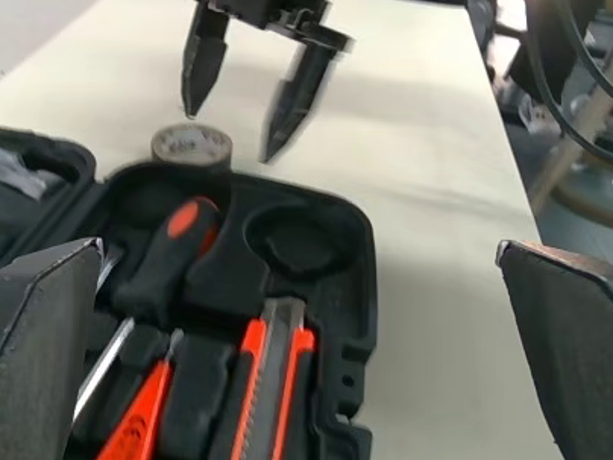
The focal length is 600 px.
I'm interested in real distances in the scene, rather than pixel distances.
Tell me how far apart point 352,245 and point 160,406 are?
12.6cm

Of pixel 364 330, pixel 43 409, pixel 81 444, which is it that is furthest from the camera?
pixel 364 330

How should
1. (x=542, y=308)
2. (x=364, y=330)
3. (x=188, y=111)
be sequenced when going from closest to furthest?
(x=542, y=308), (x=364, y=330), (x=188, y=111)

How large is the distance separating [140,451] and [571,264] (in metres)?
0.16

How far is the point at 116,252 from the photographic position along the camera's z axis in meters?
0.27

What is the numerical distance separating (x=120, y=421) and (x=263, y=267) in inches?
3.73

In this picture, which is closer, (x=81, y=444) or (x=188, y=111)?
(x=81, y=444)

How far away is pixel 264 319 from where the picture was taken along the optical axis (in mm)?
250

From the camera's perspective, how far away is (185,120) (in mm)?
378

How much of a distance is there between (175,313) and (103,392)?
0.162 ft

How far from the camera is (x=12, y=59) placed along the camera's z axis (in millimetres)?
434

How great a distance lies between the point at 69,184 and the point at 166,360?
0.408 feet

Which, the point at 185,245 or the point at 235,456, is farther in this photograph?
the point at 185,245

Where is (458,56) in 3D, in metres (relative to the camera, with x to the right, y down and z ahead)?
(0.142, -0.162, 0.575)

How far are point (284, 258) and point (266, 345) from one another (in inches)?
2.19

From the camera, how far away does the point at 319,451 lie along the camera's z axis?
0.666 ft

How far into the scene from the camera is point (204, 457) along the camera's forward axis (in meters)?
0.20

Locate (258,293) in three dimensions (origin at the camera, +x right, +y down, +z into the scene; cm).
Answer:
(-2.1, 2.8, 25.8)

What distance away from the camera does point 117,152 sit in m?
0.34

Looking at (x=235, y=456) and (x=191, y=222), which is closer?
(x=235, y=456)

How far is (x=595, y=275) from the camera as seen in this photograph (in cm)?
8.2

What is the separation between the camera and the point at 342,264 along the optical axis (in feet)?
0.93

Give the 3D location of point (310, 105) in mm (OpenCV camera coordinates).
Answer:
(1, -65, 313)
